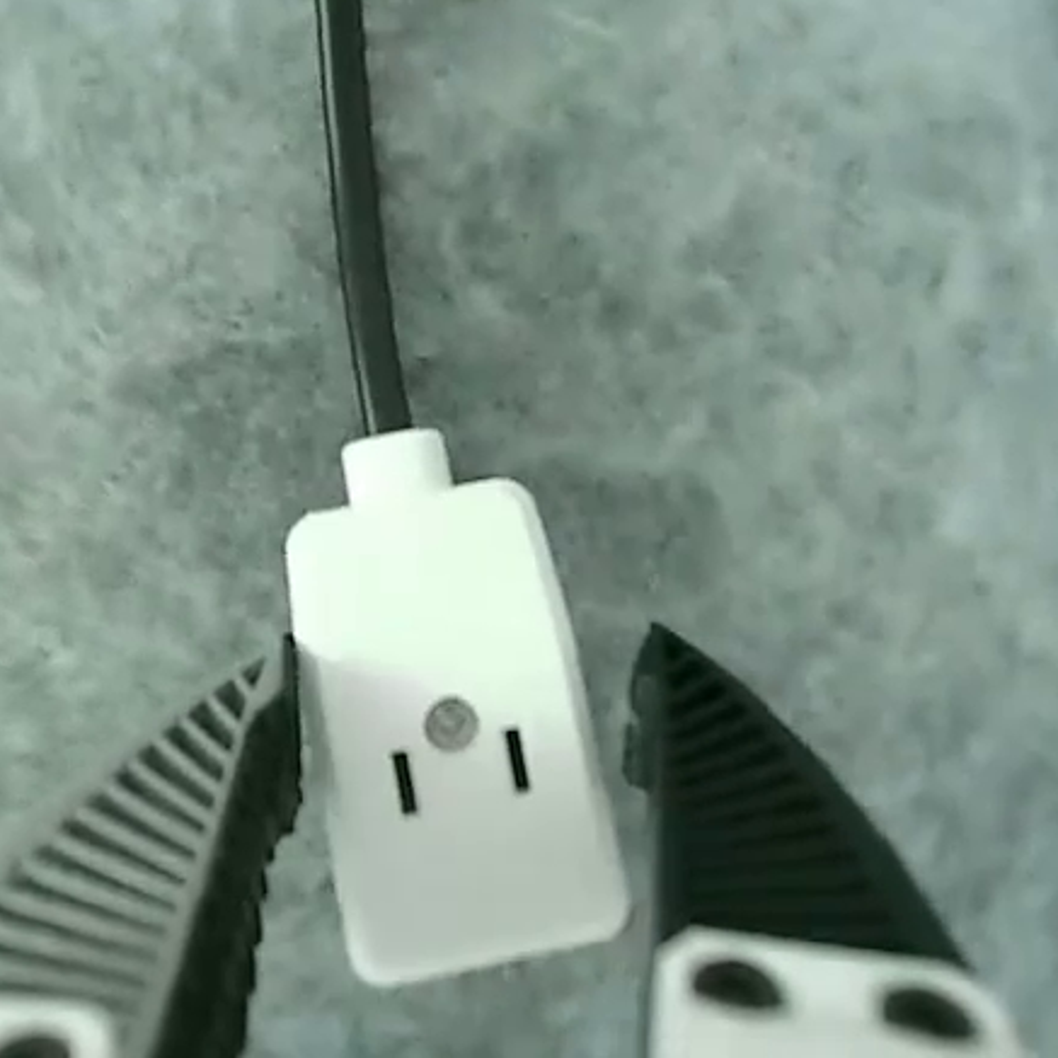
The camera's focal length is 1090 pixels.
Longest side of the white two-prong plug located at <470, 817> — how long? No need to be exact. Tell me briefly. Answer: The longest side of the white two-prong plug located at <470, 817> is approximately 2 inches.
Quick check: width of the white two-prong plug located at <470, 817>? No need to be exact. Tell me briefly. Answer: The white two-prong plug located at <470, 817> is roughly 1 inch across.
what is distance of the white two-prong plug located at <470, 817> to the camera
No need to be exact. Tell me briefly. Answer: The white two-prong plug located at <470, 817> lies at roughly 4 inches from the camera.
